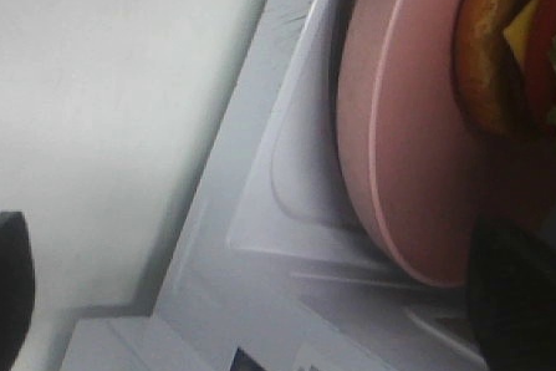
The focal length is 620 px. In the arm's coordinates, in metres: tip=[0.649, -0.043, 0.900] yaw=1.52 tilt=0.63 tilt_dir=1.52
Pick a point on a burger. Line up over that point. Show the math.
Burger: pixel (551, 39)
Where the gripper would land: (8, 64)
Error right in the image ≈ 0.183 m
Error up in the image ≈ 0.005 m
Image right, in the arm's axes = (cos(yaw), sin(yaw)) = (cos(1.52), sin(1.52)) = (0.051, 0.999)
Image up, in the arm's axes = (-sin(yaw), cos(yaw)) = (-0.999, 0.051)
Move = error right * image right + error up * image up = 0.183 * (0.051, 0.999) + 0.005 * (-0.999, 0.051) = (0.004, 0.183) m
Target = tip + move = (0.649, -0.043) + (0.004, 0.183) = (0.653, 0.140) m
Length of the move = sqrt(0.004^2 + 0.183^2) = 0.183 m
Already lined up (within 0.02 m)? 0.183 >= 0.02, so no
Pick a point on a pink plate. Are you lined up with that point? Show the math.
Pink plate: pixel (421, 174)
Where the gripper would land: (8, 64)
Error right in the image ≈ 0.165 m
Error up in the image ≈ -0.068 m
Image right, in the arm's axes = (cos(yaw), sin(yaw)) = (cos(1.52), sin(1.52)) = (0.051, 0.999)
Image up, in the arm's axes = (-sin(yaw), cos(yaw)) = (-0.999, 0.051)
Move = error right * image right + error up * image up = 0.165 * (0.051, 0.999) + (-0.068) * (-0.999, 0.051) = (0.076, 0.161) m
Target = tip + move = (0.649, -0.043) + (0.076, 0.161) = (0.725, 0.118) m
Length of the move = sqrt(0.076^2 + 0.161^2) = 0.178 m
Lined up (within 0.02 m)? 0.178 >= 0.02, so no
